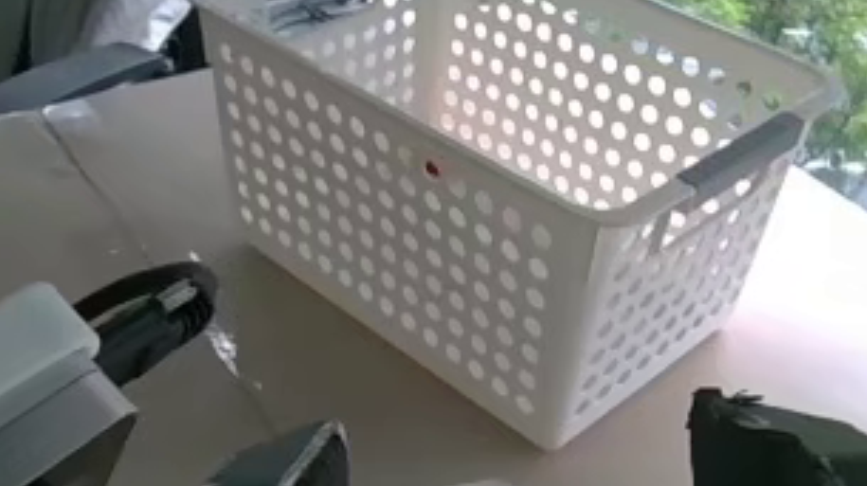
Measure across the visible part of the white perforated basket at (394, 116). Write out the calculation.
Real size ≈ 27.2 cm
Edge pixels: (203, 22), (741, 287)
Apparent size = √((741 - 203)² + (287 - 22)²) = 600 px
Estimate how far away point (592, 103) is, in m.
0.552
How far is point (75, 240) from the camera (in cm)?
58.8
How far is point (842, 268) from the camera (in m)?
0.572
